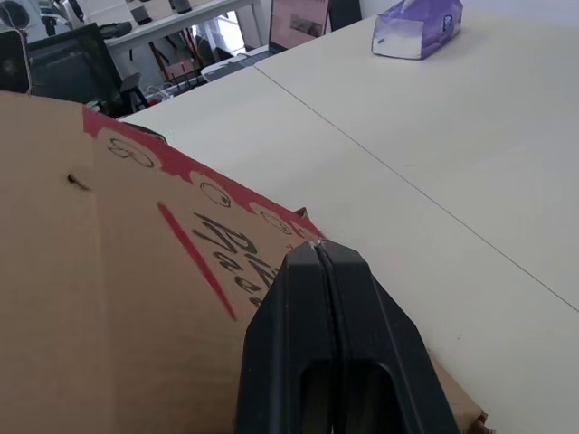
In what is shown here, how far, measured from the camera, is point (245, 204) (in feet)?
0.694

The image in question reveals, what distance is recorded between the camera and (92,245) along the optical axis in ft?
0.291

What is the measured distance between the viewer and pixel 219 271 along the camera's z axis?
0.116m

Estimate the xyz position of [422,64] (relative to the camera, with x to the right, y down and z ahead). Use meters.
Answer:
(0.203, -0.238, 0.541)

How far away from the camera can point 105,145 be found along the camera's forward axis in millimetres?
143

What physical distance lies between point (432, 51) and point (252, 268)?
1.917 ft

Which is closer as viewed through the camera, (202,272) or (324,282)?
(324,282)

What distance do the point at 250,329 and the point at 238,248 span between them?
0.082 meters

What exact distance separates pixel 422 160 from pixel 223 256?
306mm

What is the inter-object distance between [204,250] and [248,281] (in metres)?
0.019

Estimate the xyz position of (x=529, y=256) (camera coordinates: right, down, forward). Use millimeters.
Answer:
(177, 28, 259)

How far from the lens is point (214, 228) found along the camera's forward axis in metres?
0.147

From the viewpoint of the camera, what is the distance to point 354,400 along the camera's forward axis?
0.200ft

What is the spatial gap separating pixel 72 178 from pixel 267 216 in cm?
13.0

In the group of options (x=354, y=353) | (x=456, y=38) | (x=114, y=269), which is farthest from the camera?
(x=456, y=38)

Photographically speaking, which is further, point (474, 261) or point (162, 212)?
point (474, 261)

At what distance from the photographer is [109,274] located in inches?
3.32

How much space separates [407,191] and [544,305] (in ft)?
0.503

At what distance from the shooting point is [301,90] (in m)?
0.590

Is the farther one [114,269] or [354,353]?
[114,269]

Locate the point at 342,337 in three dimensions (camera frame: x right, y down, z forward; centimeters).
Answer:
(0.9, 2.1, 6.1)

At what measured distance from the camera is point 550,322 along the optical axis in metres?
0.221

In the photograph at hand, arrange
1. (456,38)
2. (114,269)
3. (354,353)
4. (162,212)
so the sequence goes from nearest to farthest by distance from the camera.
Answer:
1. (354,353)
2. (114,269)
3. (162,212)
4. (456,38)
